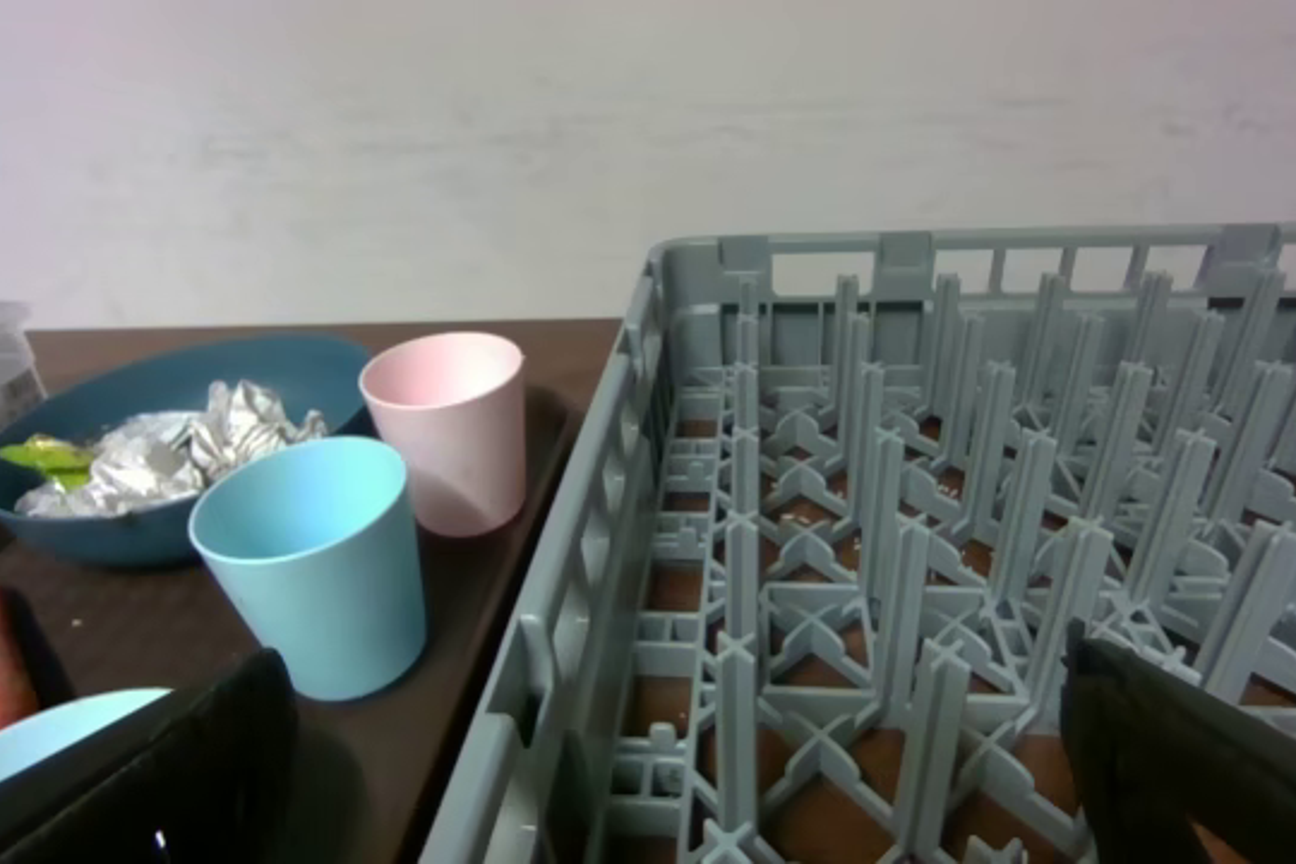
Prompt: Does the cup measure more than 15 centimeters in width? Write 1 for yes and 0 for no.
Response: 0

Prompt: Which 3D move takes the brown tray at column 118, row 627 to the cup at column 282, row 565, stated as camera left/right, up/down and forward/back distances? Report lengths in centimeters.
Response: right: 12.1, up: 4.5, back: 9.5

